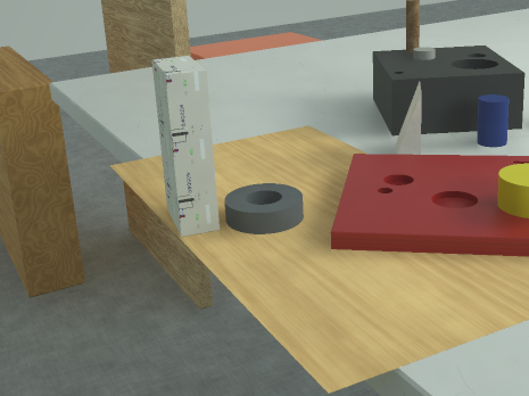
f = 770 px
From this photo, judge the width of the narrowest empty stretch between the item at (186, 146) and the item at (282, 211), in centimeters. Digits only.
0.9

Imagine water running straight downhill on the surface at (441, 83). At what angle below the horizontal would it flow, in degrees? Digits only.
88

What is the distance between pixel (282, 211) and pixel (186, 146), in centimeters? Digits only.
9.5

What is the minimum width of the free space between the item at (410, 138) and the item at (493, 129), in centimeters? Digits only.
6.1

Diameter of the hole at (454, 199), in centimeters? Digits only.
3.8

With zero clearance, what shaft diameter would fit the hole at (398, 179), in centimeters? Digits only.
2.7

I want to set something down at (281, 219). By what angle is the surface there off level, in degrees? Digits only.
90

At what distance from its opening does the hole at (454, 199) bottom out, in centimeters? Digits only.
0.6

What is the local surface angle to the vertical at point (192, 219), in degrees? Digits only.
0

